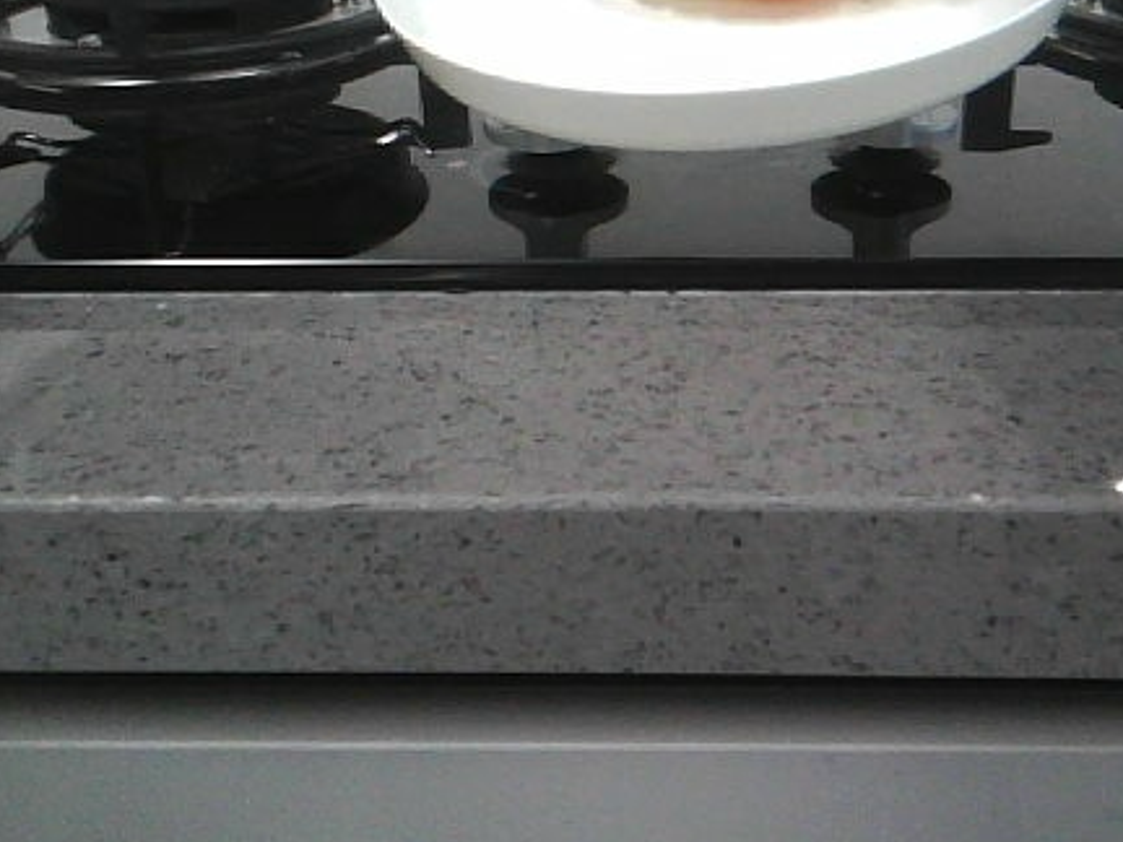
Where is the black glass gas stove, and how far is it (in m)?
(149, 100), 0.449 m
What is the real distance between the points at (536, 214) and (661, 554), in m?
0.147
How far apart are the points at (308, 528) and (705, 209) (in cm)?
63.4
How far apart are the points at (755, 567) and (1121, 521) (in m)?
0.067
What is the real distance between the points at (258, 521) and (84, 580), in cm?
3.7
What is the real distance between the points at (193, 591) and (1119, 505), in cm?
17.2
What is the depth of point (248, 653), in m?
0.245
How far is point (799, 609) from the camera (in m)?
0.239
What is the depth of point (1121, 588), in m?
0.236
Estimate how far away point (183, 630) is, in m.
0.244
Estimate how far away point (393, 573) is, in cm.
23.7
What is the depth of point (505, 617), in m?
0.241
